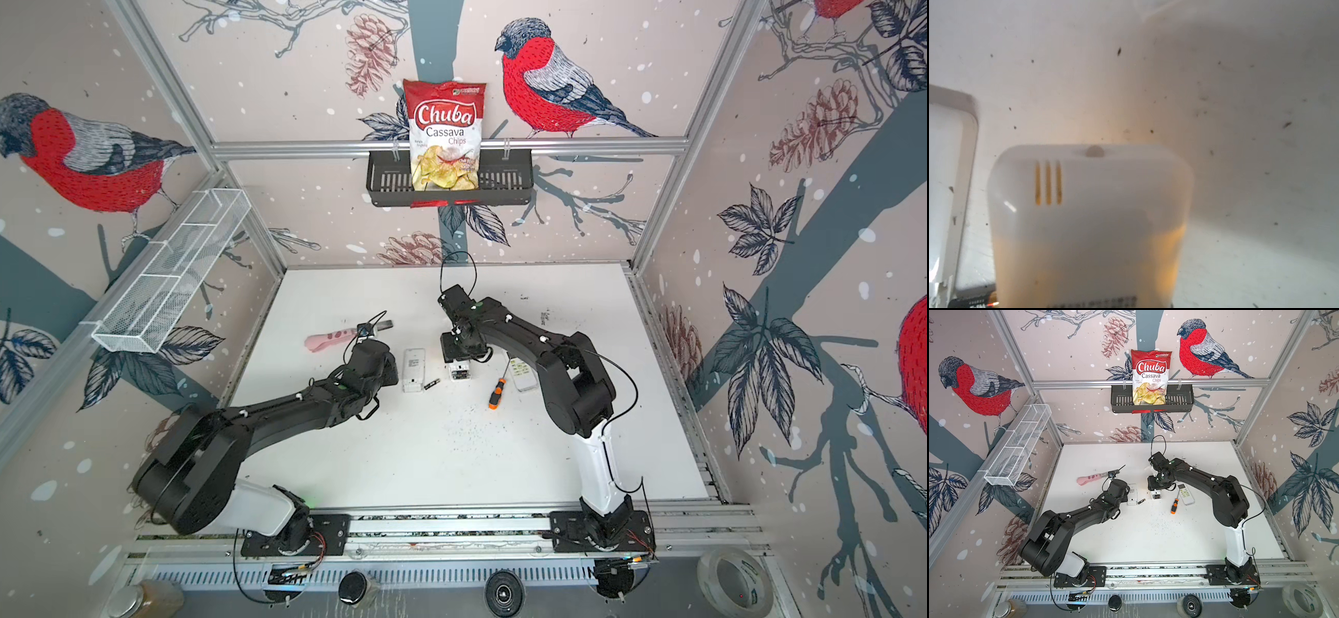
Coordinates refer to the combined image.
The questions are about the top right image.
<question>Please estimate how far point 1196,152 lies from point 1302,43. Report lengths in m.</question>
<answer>Estimated: 0.060 meters.</answer>
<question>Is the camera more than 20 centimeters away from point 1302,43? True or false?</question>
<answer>False.</answer>
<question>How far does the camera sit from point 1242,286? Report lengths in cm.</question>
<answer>It's about 13.9 centimeters away.</answer>
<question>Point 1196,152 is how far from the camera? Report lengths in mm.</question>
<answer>134 millimeters.</answer>
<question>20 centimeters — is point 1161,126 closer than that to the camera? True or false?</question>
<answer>True.</answer>
